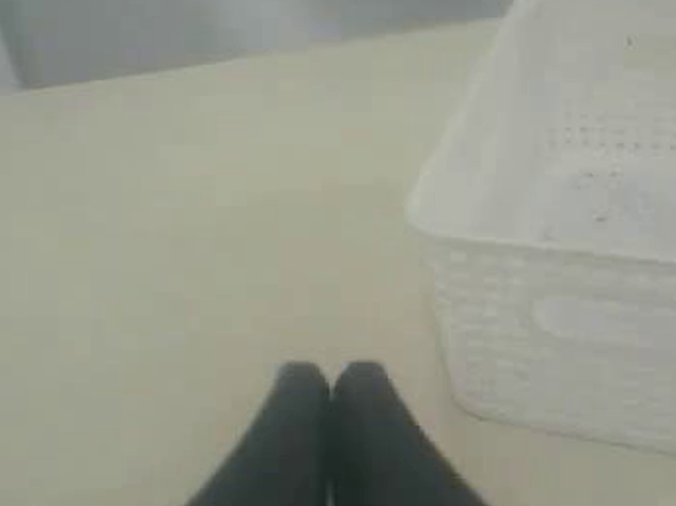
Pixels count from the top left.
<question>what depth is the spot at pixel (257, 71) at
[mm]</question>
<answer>651 millimetres.</answer>
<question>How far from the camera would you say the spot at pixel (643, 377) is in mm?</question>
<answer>325 millimetres.</answer>
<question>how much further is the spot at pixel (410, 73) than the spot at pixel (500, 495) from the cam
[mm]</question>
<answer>281 millimetres.</answer>
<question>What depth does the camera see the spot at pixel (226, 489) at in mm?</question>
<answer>85 millimetres.</answer>
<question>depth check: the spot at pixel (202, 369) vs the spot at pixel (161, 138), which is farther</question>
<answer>The spot at pixel (161, 138).</answer>
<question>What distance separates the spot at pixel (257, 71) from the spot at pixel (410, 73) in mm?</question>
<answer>107 millimetres.</answer>
